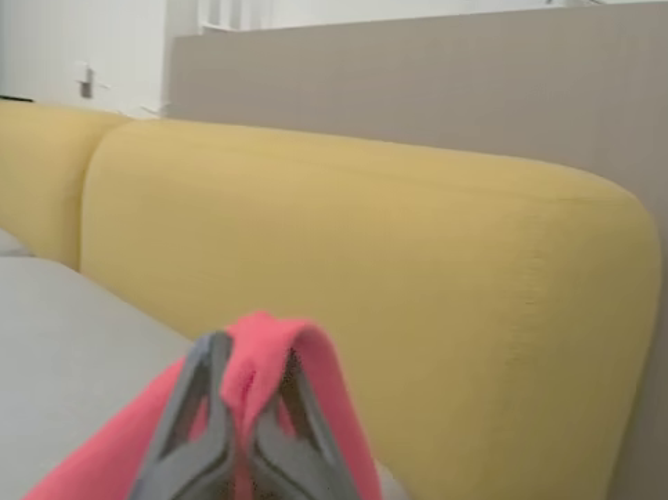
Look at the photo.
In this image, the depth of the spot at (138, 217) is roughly 4.2 ft.
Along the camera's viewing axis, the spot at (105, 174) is 4.6 ft out.
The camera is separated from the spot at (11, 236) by 5.4 ft.
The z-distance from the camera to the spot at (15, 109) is 6.2 ft.
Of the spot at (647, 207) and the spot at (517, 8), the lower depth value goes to the spot at (647, 207).
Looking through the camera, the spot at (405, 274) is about 2.6 ft away.
